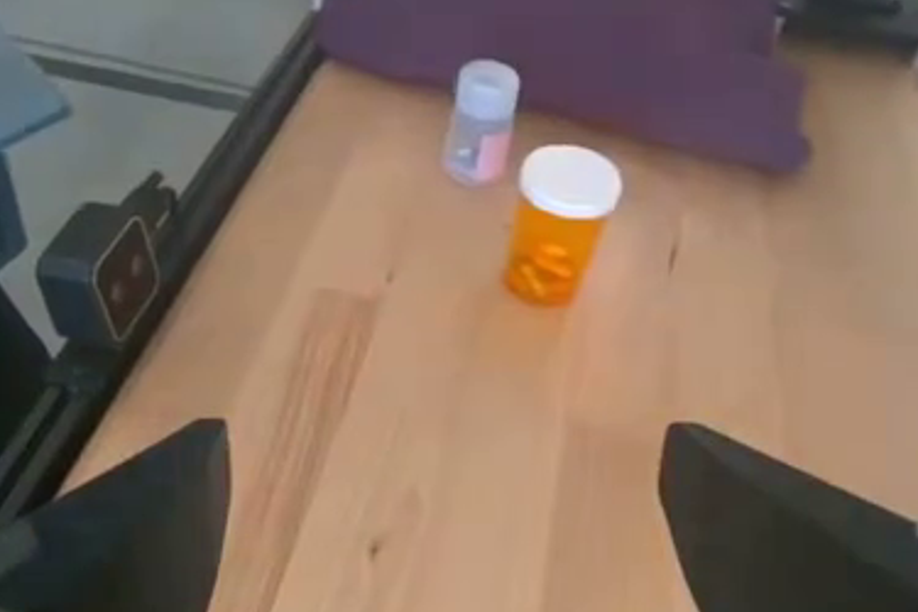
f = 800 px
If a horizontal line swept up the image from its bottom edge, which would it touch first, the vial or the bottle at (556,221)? the bottle
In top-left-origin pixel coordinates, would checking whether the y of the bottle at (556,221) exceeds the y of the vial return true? yes
